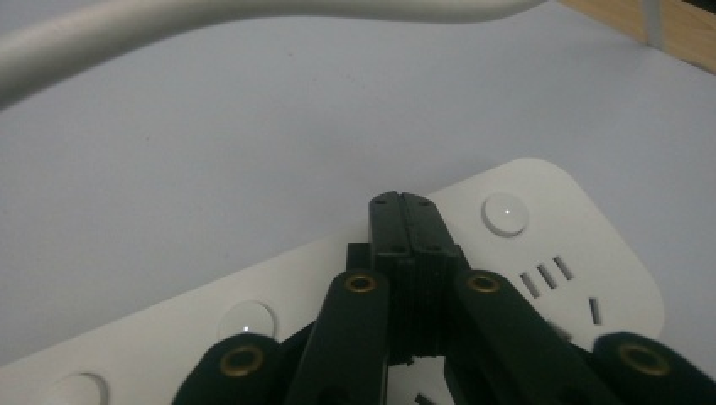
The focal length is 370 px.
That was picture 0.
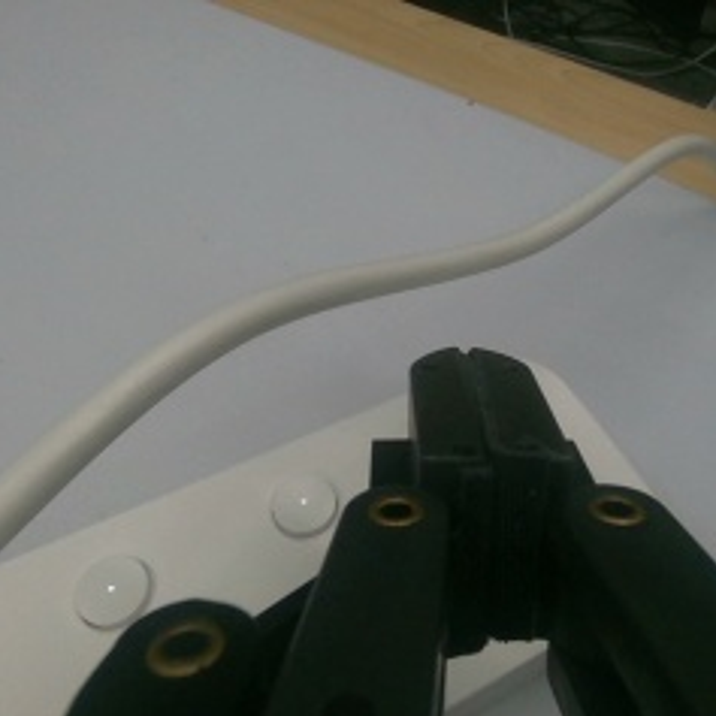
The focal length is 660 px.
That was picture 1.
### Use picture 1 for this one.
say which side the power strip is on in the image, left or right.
left

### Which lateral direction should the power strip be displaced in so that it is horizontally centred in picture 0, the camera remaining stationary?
left

